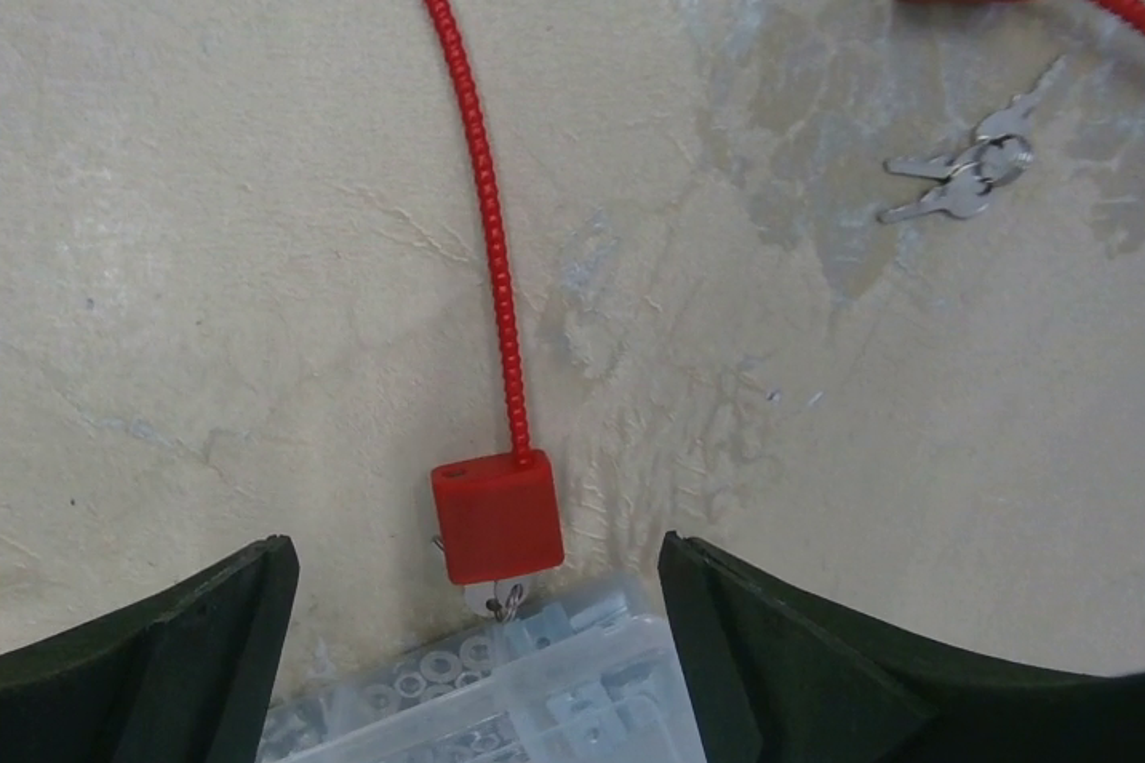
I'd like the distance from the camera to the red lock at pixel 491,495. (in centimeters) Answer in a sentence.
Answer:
Measured from the camera, the red lock at pixel 491,495 is 18.9 cm away.
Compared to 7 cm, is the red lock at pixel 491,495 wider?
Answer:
Nope
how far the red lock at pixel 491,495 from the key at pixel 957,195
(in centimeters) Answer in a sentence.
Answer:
The Euclidean distance from the red lock at pixel 491,495 to the key at pixel 957,195 measures 15.5 cm.
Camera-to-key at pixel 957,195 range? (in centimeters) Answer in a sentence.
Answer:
Seen from the camera, the key at pixel 957,195 lies at a depth of 19.3 cm.
